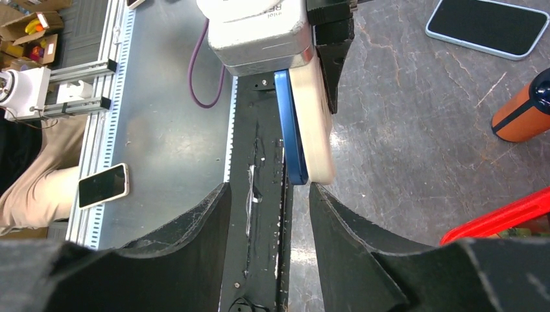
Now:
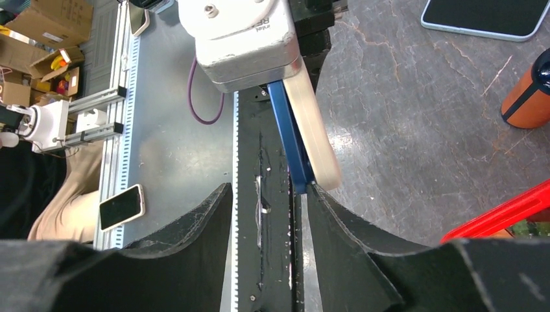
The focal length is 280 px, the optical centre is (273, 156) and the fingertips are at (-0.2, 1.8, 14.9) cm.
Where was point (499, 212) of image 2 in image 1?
[498, 216]
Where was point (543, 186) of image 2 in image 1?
[542, 194]
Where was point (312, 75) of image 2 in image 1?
[335, 64]
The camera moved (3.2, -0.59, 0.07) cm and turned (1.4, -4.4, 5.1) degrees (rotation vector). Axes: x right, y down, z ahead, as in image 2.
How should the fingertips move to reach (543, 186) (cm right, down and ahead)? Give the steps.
Match in image 1: (542, 194)
Lens distortion: small
Corrected for the turn = (542, 194) rotated by (-1.4, 4.4, -5.1) degrees = (591, 177)
Disparity in x = 591 − 543 = 48 px
Pixels from centre = 591 − 273 = 318 px
Depth = (focal length × move right − pixels from centre × move ahead) / disparity = (280 × 3.2 − 318 × 0.07) / 48 = (896 − 22.26) / 48 = 873.74 / 48 = 18.2 cm
Right of the camera ≈ 17.7 cm
Down from the camera ≈ 2.0 cm
From the fingertips = (right, down, depth) − fingertips = (17.7, 2.0, 18.2) − (-0.2, 1.8, 14.9) = (17.9, 0.2, 3.3) cm
If I closed now, would that point be between the fingertips? no
